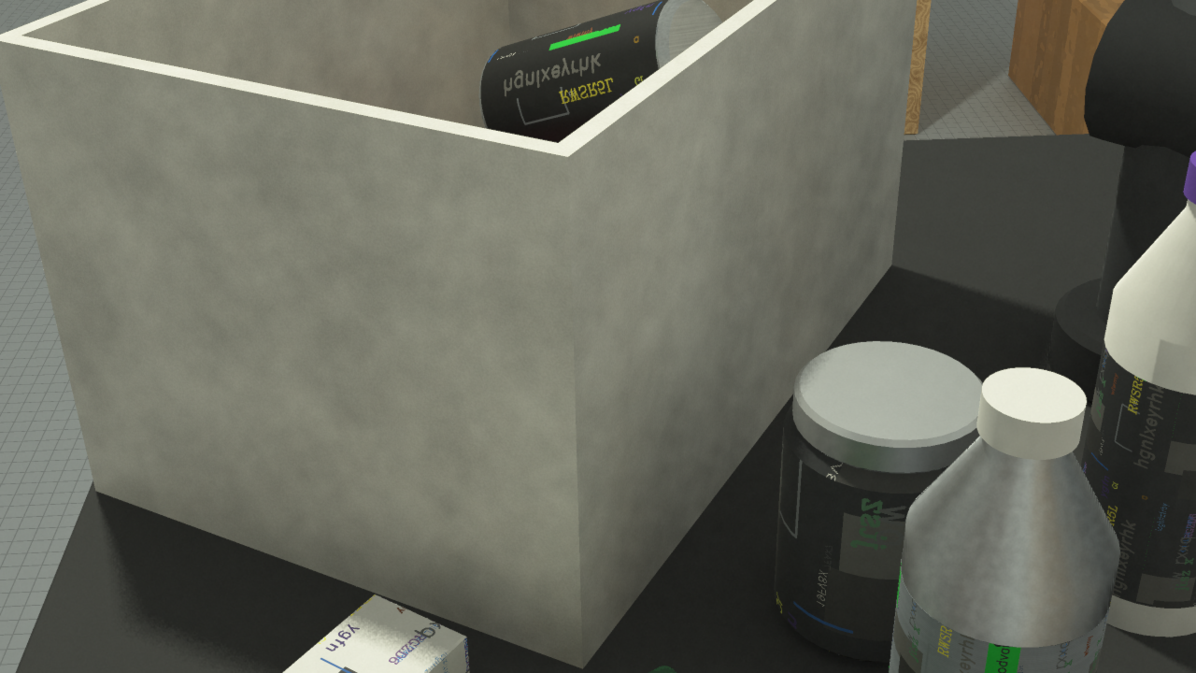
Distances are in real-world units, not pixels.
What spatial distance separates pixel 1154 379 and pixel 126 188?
0.399 m

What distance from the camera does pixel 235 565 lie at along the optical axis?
0.645m

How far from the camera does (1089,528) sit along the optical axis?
44.3cm

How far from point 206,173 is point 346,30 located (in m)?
0.233

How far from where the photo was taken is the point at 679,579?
632 mm

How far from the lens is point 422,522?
0.592m

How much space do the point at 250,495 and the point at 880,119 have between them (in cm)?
37.9

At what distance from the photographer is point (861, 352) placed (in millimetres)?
584

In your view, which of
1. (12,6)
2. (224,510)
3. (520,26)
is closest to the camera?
(224,510)

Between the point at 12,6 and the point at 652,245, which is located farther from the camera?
the point at 12,6

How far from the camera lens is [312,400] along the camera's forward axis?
59.0cm

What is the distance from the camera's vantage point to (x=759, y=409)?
712 mm

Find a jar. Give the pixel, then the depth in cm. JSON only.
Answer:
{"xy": [861, 483], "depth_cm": 54.1}

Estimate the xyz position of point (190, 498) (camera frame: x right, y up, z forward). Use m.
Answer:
(-0.182, -0.072, 0.661)

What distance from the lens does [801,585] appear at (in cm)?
58.2

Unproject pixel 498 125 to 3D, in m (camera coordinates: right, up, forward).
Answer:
(-0.051, 0.108, 0.762)

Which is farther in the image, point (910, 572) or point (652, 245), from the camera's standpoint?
point (652, 245)

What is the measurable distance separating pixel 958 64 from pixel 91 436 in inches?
131.02
